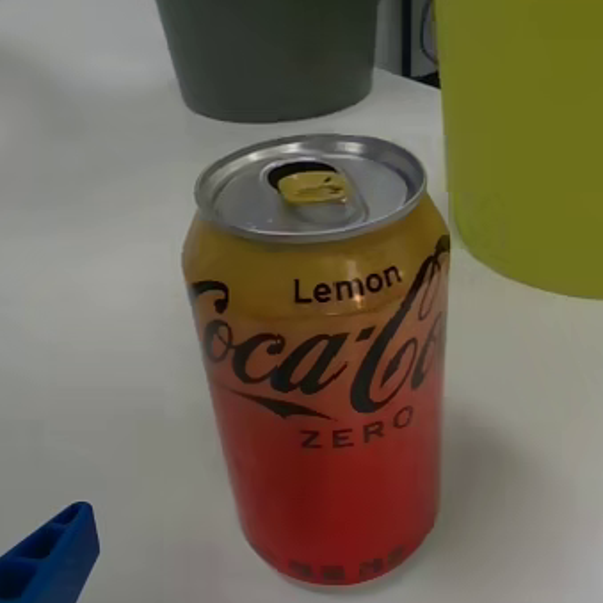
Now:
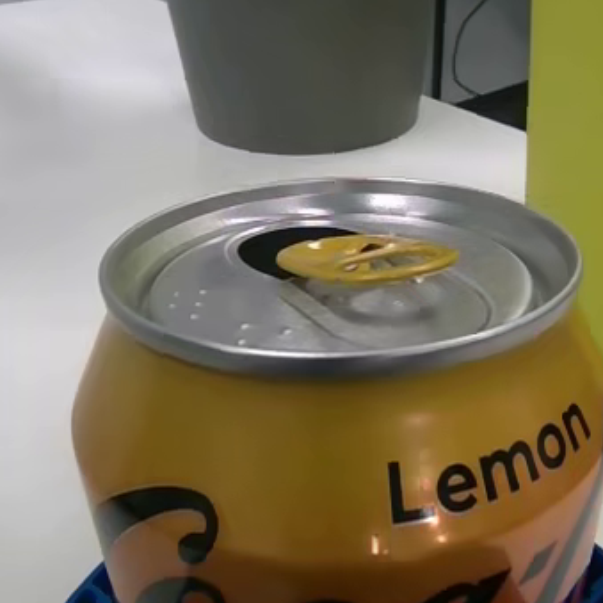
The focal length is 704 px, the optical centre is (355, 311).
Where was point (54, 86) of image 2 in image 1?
[55, 74]
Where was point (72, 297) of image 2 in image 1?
[98, 238]
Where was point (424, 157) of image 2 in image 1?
[373, 123]
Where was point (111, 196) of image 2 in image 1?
[118, 163]
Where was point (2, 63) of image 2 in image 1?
[5, 55]
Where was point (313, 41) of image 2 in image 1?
[277, 31]
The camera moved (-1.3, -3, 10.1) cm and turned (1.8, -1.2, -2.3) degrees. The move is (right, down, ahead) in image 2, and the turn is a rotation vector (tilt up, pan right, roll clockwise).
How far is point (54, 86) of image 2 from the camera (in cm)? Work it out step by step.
Match in image 1: (55, 74)
Lens distortion: small
Corrected for the turn = (55, 74) rotated by (-1.8, 1.2, 2.3) degrees = (84, 89)
Shift in x = 84 − 54 = 30 px
Pixels from centre = 84 − 355 = -271 px
Depth = (focal length × move right − pixels from centre × move ahead) ÷ shift = (704 × (-1.3) − (-271) × 10.1) ÷ 30 = (-915.2 − (-2737.1)) ÷ 30 = 1821.9 ÷ 30 = 60.7 cm
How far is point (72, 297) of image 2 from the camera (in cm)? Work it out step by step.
Match in image 1: (98, 238)
Lens distortion: small
Corrected for the turn = (98, 238) rotated by (-1.8, 1.2, 2.3) degrees = (118, 251)
Shift in x = 118 − 72 = 46 px
Pixels from centre = 118 − 355 = -237 px
Depth = (focal length × move right − pixels from centre × move ahead) ÷ shift = (704 × (-1.3) − (-237) × 10.1) ÷ 46 = (-915.2 − (-2393.7)) ÷ 46 = 1478.5 ÷ 46 = 32.1 cm
